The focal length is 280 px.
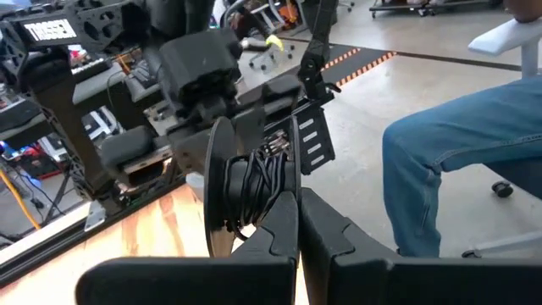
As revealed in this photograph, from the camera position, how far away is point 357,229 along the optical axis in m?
0.07

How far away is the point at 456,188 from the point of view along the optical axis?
127.6 cm

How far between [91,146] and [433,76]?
7.515ft

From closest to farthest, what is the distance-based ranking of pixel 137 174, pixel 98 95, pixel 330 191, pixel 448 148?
pixel 137 174 → pixel 448 148 → pixel 98 95 → pixel 330 191

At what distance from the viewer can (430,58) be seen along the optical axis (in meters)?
2.33

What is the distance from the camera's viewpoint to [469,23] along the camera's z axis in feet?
8.48

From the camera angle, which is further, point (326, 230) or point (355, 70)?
point (355, 70)

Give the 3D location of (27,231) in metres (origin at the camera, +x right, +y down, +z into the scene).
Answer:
(-2.041, 0.636, 2.256)

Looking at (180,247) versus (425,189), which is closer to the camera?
(180,247)

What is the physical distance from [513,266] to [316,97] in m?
0.76

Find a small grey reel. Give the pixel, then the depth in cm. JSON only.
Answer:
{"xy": [241, 186], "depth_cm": 12.5}

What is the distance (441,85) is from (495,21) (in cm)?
112.4

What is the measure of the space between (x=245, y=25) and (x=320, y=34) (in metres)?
2.96

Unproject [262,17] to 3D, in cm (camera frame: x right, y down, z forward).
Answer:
(-14.2, -174.3, 346.0)

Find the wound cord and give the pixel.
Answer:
(269, 181)

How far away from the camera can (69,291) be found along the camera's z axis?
1.763ft

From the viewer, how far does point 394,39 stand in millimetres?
2915

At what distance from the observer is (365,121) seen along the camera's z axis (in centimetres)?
193.5

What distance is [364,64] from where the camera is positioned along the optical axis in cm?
264.9
